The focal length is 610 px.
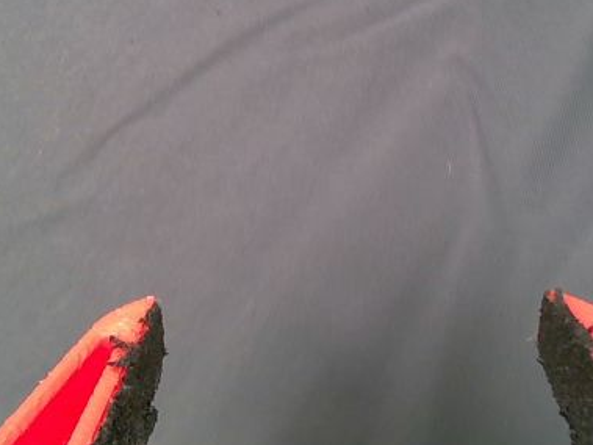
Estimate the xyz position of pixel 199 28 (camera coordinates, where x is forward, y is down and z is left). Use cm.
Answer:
(21.5, -7.0, 3.5)

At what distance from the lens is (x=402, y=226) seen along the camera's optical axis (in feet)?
0.736

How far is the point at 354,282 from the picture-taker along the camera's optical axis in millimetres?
226

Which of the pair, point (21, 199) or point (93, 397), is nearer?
point (93, 397)

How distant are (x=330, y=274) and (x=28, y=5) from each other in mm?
147

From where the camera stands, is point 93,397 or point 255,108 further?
point 255,108

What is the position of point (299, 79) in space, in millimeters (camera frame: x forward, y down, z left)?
(218, -53, -1)

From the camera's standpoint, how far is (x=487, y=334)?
0.229m

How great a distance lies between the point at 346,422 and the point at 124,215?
112mm

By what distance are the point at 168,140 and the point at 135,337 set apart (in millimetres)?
143

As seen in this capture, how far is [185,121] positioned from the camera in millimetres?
218

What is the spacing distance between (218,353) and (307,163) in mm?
77

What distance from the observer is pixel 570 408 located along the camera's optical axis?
0.092 metres

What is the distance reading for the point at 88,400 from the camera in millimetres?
76

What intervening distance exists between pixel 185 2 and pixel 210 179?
0.065m

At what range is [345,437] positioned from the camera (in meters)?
0.230

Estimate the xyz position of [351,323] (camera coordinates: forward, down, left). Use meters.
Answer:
(0.227, 0.037, -0.020)

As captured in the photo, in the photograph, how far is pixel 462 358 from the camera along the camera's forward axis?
229mm

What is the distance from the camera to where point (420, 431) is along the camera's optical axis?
23.1 cm

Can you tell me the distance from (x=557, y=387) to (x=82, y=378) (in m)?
0.071
